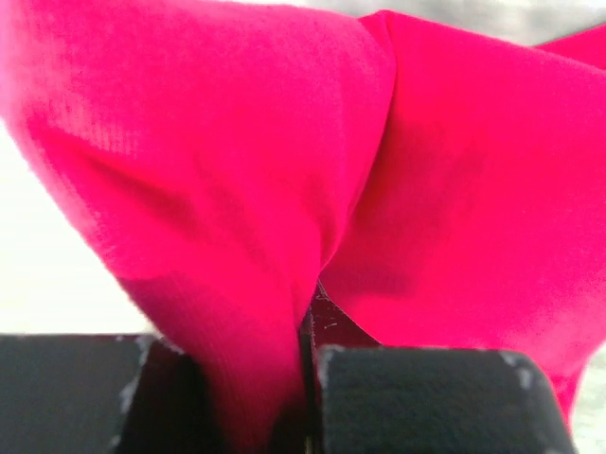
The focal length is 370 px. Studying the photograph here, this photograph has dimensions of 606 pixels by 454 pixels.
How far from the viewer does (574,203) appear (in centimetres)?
14.2

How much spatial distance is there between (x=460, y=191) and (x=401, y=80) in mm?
47

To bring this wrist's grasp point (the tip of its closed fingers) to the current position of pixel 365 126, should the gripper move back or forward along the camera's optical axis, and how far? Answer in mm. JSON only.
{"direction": "back", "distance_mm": 28}

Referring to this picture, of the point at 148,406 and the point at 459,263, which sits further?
the point at 459,263

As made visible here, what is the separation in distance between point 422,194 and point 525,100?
4.7 cm

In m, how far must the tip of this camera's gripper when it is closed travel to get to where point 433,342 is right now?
0.075

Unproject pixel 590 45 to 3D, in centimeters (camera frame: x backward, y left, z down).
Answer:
(-13.0, -10.2, -6.5)

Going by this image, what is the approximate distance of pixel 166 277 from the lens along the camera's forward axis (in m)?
0.063

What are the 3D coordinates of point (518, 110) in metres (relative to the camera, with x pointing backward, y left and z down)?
(-0.129, -0.076, -0.042)

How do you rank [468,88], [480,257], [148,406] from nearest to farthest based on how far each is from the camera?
[148,406]
[468,88]
[480,257]

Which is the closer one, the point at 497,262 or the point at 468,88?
the point at 468,88

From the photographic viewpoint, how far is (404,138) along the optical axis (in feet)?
0.439

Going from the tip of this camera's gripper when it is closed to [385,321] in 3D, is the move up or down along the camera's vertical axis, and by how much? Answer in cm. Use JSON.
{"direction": "down", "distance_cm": 2.2}

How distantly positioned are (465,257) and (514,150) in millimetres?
45

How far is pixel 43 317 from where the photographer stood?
6.82 inches

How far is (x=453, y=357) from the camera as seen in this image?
0.108 feet

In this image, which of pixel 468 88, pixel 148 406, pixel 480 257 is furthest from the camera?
pixel 480 257

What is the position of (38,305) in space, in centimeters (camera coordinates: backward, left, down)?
(-17.1, 12.3, 3.6)

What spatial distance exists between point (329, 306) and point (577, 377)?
160 millimetres

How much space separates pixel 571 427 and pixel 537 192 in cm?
16.1

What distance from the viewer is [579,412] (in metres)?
0.210

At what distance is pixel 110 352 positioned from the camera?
3.3 cm

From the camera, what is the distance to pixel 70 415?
30mm

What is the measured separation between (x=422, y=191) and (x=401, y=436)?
0.401ft

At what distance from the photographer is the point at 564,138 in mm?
132

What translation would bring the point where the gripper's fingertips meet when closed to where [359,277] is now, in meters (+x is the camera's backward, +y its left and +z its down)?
(-0.005, -0.030, 0.002)

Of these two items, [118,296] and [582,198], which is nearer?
[582,198]
